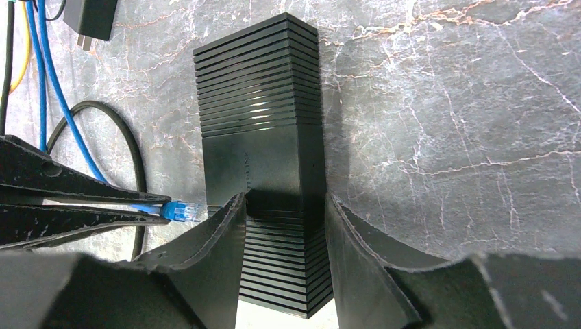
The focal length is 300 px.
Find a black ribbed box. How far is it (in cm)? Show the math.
Location: (257, 66)
Endpoints: (254, 25), (270, 308)
Span in the image = sqrt((270 - 254)^2 + (308 - 25)^2) = 283 px
Physical span: about 13.9 cm
Distance = focal length * physical span / span in the image = 300 * 13.9 / 283 = 14.7 cm
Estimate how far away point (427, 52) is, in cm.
12.4
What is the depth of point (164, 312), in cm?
5.5
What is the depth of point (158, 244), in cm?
24.7
